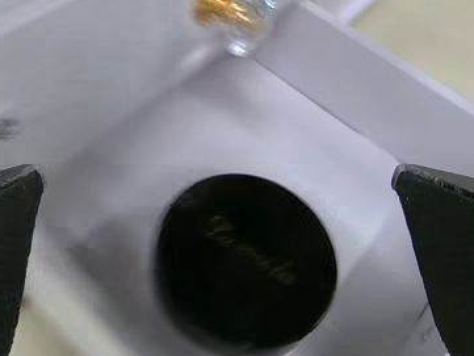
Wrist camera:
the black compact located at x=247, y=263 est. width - 5 cm
